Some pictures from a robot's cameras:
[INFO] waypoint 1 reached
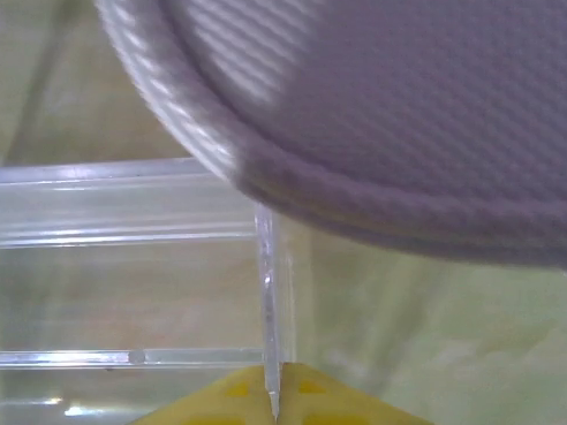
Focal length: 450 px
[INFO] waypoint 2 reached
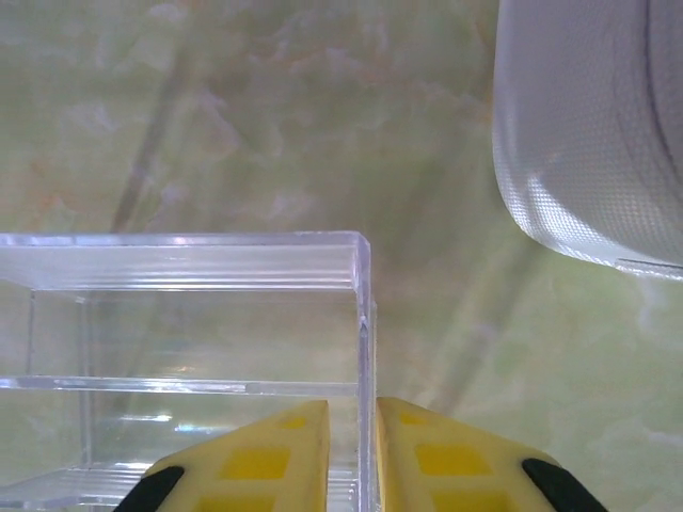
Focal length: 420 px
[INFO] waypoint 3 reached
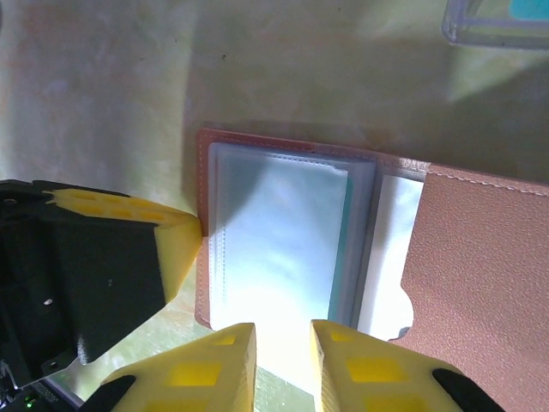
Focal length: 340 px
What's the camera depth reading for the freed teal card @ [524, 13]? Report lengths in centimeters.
Around 8.9 cm.
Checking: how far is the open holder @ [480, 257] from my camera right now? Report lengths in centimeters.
Around 9.6 cm.
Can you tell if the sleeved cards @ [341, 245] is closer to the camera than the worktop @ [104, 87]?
Yes.
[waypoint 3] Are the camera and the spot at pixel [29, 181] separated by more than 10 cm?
Yes.
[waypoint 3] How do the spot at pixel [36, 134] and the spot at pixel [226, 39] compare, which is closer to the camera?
The spot at pixel [226, 39].
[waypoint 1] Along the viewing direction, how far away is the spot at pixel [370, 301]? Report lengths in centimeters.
Around 13.8 cm.
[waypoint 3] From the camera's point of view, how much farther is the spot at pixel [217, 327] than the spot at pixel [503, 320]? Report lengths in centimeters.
Around 6.8 cm.
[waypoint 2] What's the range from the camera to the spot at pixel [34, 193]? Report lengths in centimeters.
Around 15.0 cm.
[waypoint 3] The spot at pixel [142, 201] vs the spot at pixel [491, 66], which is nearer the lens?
The spot at pixel [491, 66].
